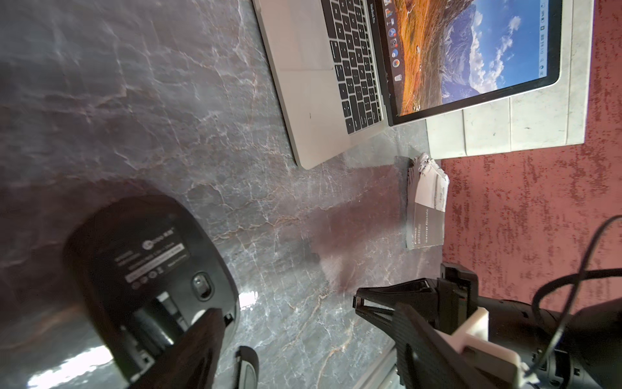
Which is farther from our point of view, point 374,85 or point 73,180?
point 374,85

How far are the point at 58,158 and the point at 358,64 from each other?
29.4cm

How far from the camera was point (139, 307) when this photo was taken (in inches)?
3.81

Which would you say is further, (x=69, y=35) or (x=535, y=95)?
(x=535, y=95)

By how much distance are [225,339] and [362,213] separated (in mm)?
223

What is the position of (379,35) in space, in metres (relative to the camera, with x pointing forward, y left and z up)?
(0.316, -0.103, 0.214)

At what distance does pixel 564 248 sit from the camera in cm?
52.2

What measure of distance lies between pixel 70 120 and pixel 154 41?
6.1cm

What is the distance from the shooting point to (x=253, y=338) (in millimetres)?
174

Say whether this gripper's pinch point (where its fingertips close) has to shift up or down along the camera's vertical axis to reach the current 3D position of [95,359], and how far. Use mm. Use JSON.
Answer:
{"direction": "down", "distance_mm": 27}

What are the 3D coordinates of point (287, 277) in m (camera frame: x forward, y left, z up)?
(0.201, 0.019, -0.073)

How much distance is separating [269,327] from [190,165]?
0.452ft

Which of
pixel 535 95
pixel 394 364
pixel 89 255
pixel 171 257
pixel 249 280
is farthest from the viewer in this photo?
pixel 535 95

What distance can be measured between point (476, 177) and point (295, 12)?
2.221 feet

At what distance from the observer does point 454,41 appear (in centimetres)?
29.0

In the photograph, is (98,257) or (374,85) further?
(374,85)

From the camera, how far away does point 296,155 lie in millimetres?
201

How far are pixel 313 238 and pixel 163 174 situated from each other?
14.5 centimetres

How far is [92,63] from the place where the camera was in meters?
0.109

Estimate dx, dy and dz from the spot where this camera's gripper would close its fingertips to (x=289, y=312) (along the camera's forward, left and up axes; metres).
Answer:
(0.107, 0.018, -0.053)

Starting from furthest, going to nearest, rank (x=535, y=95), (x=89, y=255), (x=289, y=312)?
(x=535, y=95), (x=289, y=312), (x=89, y=255)

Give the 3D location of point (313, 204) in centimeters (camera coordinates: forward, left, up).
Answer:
(23.0, -0.5, -1.1)

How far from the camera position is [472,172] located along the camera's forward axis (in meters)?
0.646

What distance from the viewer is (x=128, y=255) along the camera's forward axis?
9.6cm

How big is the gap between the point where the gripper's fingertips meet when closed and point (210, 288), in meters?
0.060

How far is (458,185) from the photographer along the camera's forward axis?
66.7 cm

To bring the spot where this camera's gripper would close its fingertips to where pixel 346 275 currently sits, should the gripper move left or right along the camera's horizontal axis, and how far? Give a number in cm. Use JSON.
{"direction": "right", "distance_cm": 4.7}
